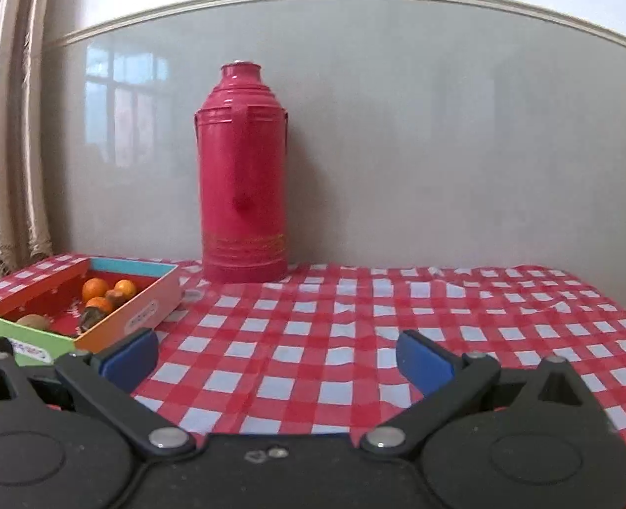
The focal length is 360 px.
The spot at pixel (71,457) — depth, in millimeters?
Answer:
about 43 mm
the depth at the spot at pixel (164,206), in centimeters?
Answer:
about 72.8 cm
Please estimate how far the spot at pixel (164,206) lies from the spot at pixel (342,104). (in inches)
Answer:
about 16.4 in
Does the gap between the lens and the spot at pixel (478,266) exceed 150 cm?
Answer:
no
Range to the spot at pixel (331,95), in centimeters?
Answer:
about 64.3 cm
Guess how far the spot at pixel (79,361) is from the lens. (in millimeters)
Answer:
about 76 mm
